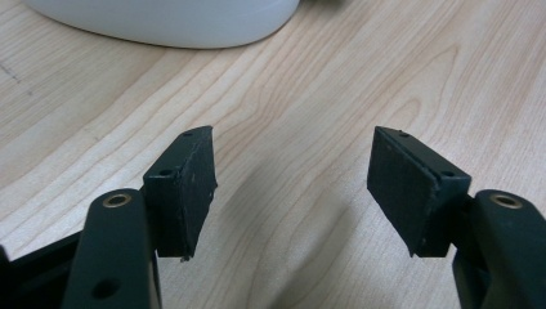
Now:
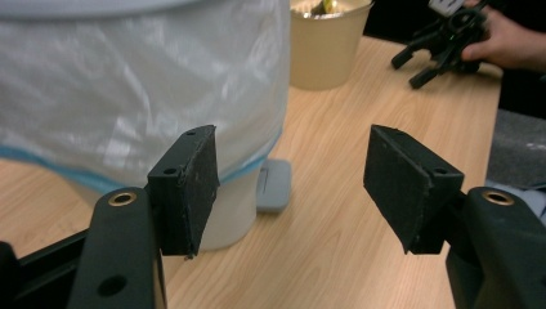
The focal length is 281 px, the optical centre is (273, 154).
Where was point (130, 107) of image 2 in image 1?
out of view
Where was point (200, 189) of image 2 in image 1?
on the gripper
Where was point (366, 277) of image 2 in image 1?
[512, 123]
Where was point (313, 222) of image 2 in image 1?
[406, 27]
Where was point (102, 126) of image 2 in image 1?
out of view
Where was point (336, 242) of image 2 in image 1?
[451, 62]
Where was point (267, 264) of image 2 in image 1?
[318, 82]
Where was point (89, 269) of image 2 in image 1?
on the gripper
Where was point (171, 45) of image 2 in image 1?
out of view
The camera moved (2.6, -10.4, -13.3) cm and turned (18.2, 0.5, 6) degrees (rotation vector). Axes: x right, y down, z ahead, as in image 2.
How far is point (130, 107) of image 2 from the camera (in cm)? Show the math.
Match in image 1: out of view, so can't triangulate
Depth ≈ 13.1 cm
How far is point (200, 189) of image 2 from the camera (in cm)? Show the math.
Match in image 1: it moves with the camera, so can't triangulate
Depth ≈ 9.0 cm
